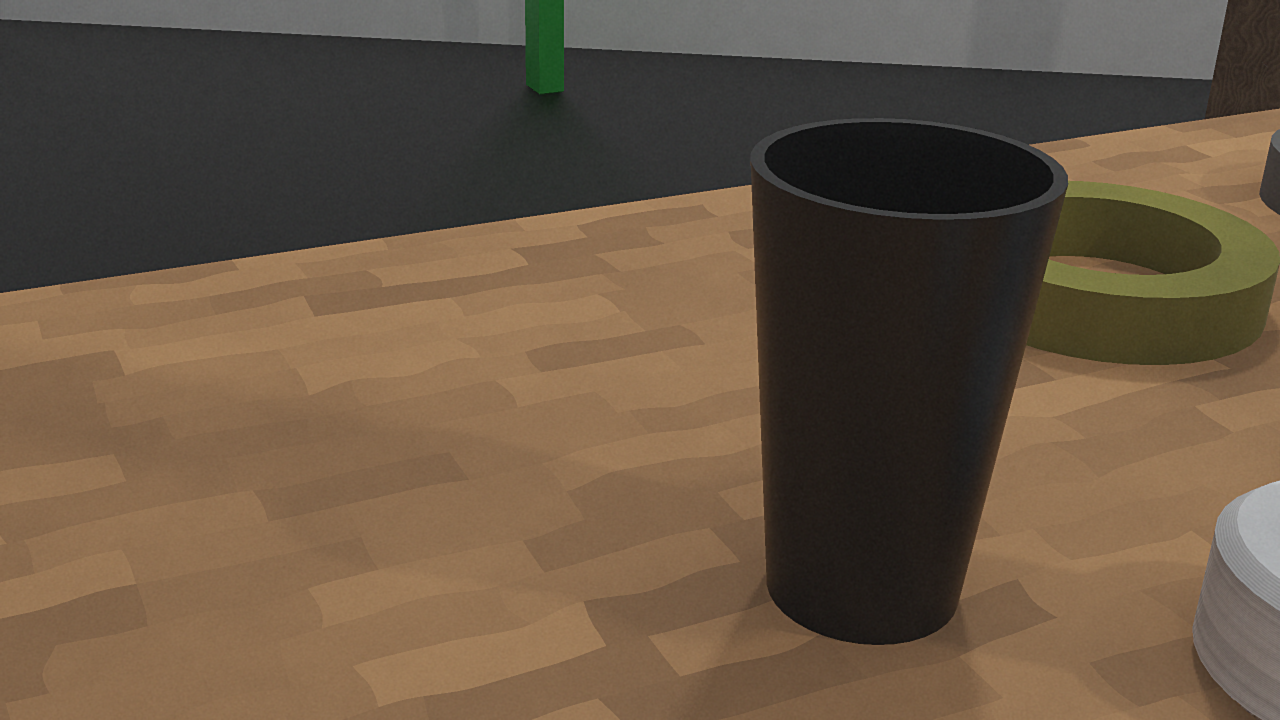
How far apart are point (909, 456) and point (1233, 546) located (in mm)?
76

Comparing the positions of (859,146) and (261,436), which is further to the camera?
(261,436)

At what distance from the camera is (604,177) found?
285.2 centimetres

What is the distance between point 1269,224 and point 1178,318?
15.9 cm

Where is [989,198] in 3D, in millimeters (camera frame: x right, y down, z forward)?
(80, -37, 337)

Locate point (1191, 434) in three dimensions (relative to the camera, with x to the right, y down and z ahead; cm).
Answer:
(16.5, 2.2, 43.8)

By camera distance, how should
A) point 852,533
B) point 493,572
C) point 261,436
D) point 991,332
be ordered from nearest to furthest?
1. point 991,332
2. point 852,533
3. point 493,572
4. point 261,436

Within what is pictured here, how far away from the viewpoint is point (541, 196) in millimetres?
2746

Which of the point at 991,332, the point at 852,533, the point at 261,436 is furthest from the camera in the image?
the point at 261,436

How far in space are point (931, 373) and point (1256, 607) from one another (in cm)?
8.6

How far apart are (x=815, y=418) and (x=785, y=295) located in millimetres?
28

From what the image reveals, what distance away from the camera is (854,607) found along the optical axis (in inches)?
13.26

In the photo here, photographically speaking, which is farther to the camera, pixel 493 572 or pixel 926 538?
pixel 493 572

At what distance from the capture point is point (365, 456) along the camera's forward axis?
41.5 cm

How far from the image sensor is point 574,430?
0.431 metres

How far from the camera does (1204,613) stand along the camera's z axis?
13.07 inches

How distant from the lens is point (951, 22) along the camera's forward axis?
362.2cm

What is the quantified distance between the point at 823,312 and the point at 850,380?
0.016 metres

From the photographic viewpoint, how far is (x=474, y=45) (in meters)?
3.752

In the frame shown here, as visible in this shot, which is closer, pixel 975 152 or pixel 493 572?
pixel 975 152

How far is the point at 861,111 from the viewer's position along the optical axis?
3.297m

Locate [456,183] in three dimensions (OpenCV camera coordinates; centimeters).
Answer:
(-35.1, -33.7, 280.1)

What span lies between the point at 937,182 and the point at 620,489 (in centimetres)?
12.2
